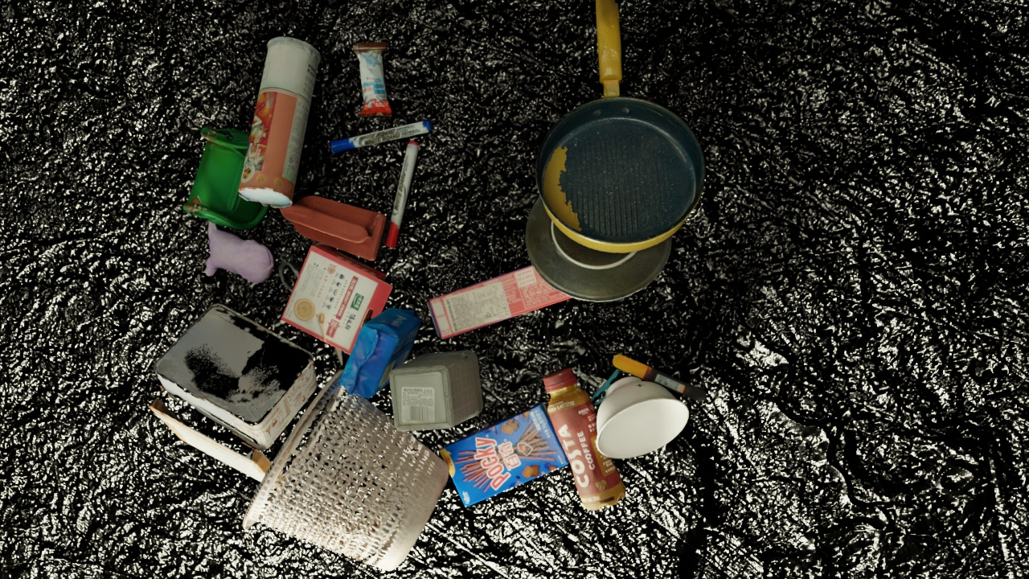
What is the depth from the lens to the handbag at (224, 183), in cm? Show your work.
Edges: (227, 128), (227, 227)
True size across the line of sight ≈ 13.4 cm
Apparent size = 227 - 128 = 99 px
Focal length ≈ 740 px
Depth = focal length × true size / apparent size = 740 × 13.4 / 99 = 100.2 cm
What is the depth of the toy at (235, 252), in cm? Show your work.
Edges: (209, 249), (274, 260)
True size across the line of sight ≈ 9.4 cm
Apparent size = √((274 - 209)² + (260 - 249)²) = 66 px
Depth = focal length × true size / apparent size = 740 × 9.4 / 66 = 105.4 cm
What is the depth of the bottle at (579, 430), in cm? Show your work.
Edges: (556, 371), (607, 506)
True size across the line of sight ≈ 18.2 cm
Apparent size = √((607 - 556)² + (506 - 371)²) = 144 px
Depth = focal length × true size / apparent size = 740 × 18.2 / 144 = 93.5 cm
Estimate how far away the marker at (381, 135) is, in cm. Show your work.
Edges: (330, 148), (432, 125)
True size across the line of sight ≈ 14.1 cm
Apparent size = √((432 - 330)² + (148 - 125)²) = 105 px
Depth = focal length × true size / apparent size = 740 × 14.1 / 105 = 99.4 cm
